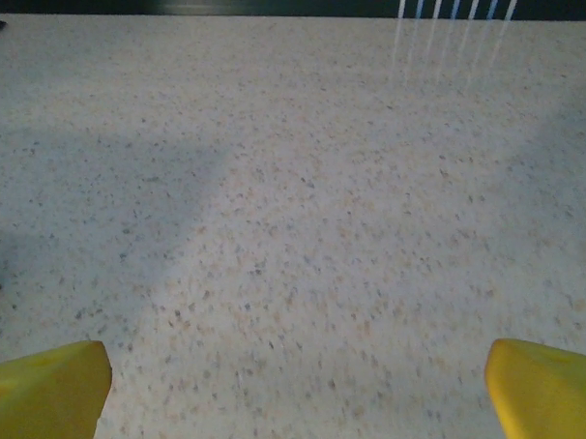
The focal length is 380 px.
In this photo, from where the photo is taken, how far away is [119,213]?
22.4cm

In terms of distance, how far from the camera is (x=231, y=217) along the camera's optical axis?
21.9 centimetres

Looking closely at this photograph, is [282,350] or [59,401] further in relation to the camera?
[282,350]

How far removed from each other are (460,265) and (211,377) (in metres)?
0.13

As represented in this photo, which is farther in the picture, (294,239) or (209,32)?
(209,32)

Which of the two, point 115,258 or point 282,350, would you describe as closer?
point 282,350

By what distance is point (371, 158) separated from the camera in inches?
9.87

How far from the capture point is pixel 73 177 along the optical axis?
24.8 centimetres

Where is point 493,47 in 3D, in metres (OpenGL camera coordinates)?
(0.189, 0.162, -0.355)

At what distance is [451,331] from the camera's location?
167mm

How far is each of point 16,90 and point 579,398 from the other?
1.396 feet

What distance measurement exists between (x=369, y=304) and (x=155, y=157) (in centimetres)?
17.5

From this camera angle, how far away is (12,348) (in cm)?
16.8

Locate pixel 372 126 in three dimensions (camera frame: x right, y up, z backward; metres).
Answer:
(0.058, 0.068, -0.276)

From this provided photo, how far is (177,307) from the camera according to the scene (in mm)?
180

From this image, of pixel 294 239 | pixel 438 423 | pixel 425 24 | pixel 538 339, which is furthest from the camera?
pixel 425 24

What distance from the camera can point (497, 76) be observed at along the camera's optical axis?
31.8 cm

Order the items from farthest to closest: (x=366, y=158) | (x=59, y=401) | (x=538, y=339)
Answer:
(x=366, y=158)
(x=538, y=339)
(x=59, y=401)

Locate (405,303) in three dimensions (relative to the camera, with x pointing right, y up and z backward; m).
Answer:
(0.053, -0.039, -0.178)

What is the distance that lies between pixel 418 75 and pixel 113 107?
256mm

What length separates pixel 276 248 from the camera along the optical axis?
0.663 feet

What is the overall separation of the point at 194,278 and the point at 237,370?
0.175ft

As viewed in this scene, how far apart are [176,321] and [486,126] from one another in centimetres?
24.4
